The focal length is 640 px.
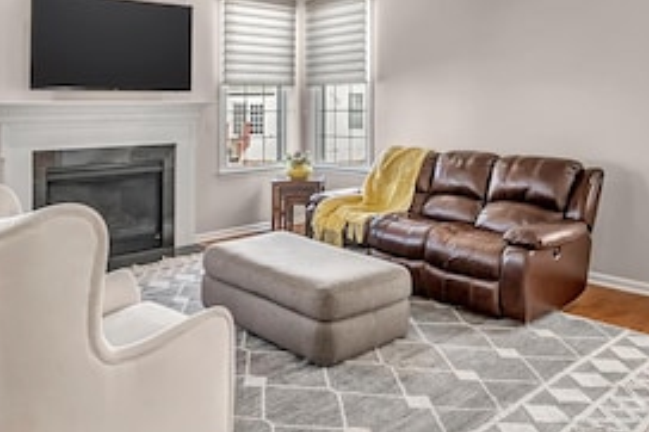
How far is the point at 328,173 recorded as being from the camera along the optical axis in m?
6.57

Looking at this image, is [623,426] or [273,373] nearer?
[623,426]

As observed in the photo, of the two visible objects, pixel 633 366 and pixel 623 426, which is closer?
pixel 623 426

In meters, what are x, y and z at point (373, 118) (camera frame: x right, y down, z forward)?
(0.48, -0.96, 6.03)

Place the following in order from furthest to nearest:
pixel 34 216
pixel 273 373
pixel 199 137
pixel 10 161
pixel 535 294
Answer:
1. pixel 199 137
2. pixel 10 161
3. pixel 535 294
4. pixel 273 373
5. pixel 34 216

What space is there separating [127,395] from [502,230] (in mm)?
2758

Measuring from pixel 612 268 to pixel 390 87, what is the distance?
247cm

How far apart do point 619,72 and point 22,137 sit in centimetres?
437

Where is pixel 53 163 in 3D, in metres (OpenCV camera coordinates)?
(-2.12, -0.44, 5.03)

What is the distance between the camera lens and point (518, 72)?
4837 mm

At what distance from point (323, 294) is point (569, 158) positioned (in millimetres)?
2449

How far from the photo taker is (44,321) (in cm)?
193

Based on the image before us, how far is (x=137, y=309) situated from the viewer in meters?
2.77

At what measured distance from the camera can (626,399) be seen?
9.41ft

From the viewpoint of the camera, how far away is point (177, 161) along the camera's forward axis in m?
5.73

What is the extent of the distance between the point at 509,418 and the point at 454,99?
3.19 metres

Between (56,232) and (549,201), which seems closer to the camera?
(56,232)

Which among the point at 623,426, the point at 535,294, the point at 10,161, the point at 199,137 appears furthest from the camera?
the point at 199,137

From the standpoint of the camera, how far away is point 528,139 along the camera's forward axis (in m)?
4.85

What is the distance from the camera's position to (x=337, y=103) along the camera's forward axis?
6526mm

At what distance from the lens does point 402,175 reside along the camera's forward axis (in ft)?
16.9

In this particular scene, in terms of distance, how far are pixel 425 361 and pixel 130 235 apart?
316 cm

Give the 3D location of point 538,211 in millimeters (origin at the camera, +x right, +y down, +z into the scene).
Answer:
(1446, -56, 4324)
